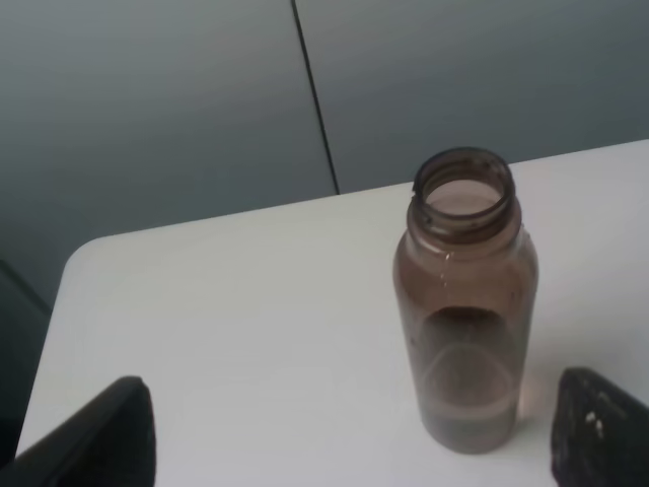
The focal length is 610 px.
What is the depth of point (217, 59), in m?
0.58
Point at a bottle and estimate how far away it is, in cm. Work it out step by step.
Position in the image: (466, 325)
Opposite edges: (394, 289), (532, 310)
Apparent span = √((532 − 394)² + (310 − 289)²) = 140 px
True span ≈ 6.3 cm
Distance = focal length × true span ÷ apparent span = 610 × 6.3 ÷ 140 = 27.4 cm
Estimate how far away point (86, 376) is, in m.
0.47
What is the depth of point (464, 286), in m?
0.26
